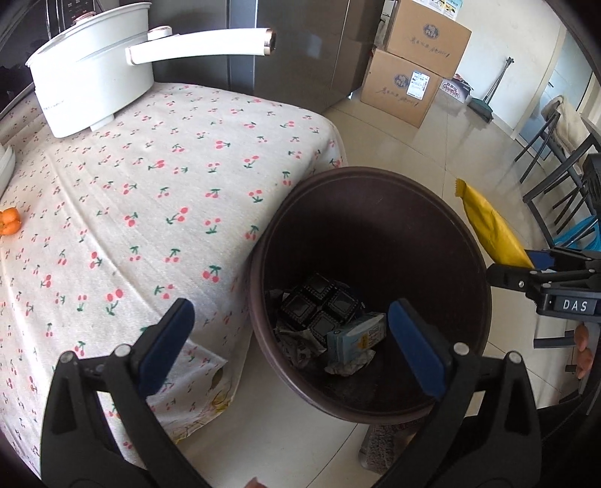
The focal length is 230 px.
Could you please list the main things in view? There is a white pot with a long handle, a cloth-covered table, a round bin with some rubbish in it, cardboard boxes, chairs and a gripper holding something yellow.
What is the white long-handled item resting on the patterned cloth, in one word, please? Pot
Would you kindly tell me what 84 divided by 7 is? It is 12.
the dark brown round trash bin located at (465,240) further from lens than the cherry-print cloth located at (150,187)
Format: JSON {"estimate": true}
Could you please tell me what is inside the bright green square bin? The bin is actually dark brown and round; it holds a black tray and some wrappers.
